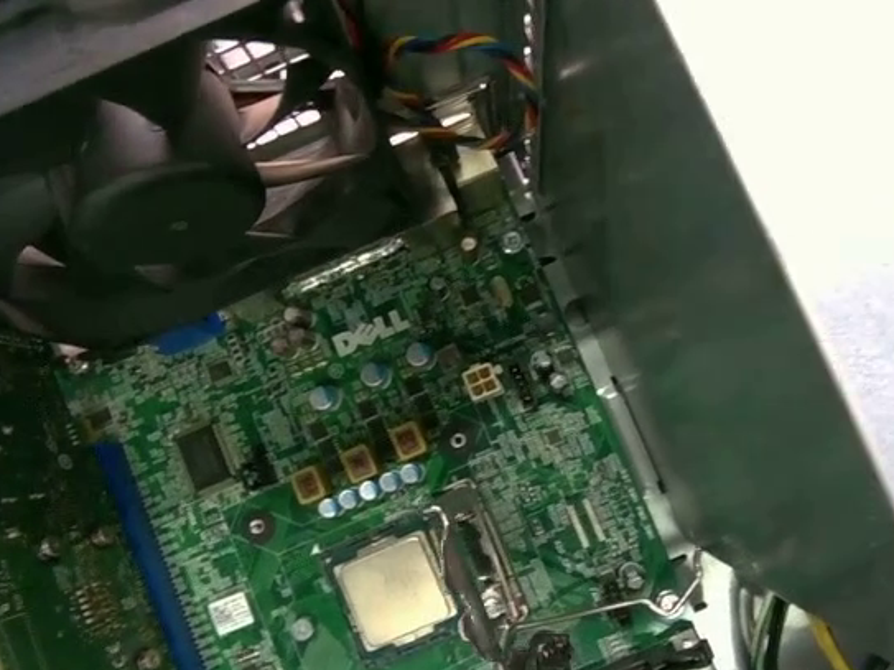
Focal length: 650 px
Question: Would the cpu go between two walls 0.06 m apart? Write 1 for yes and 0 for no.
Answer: 1

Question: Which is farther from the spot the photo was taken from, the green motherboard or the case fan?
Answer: The green motherboard, I'd say.

